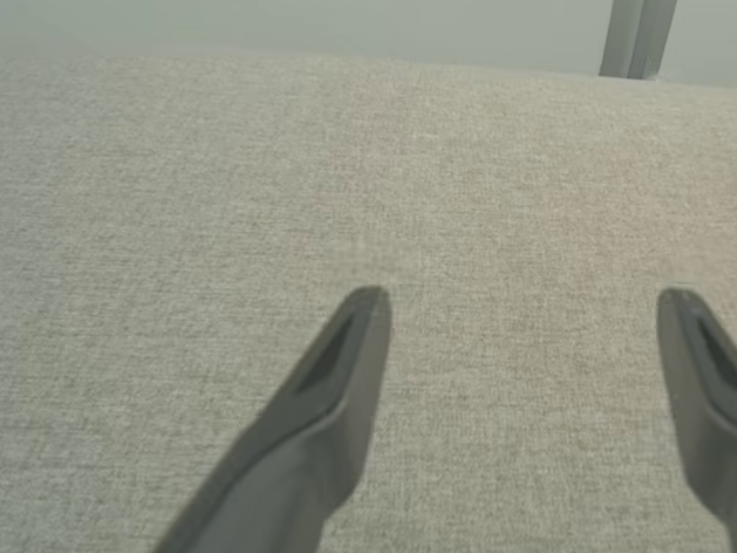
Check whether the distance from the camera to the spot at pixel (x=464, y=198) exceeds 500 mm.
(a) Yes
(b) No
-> (b) No
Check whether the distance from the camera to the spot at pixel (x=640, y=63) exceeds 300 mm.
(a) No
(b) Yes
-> (b) Yes
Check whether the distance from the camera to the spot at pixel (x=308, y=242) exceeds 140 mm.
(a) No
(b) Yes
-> (b) Yes
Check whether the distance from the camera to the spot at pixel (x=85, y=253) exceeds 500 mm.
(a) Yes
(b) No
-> (b) No
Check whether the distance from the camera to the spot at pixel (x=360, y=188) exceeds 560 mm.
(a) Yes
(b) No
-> (b) No
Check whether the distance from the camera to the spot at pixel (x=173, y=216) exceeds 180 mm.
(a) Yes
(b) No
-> (a) Yes
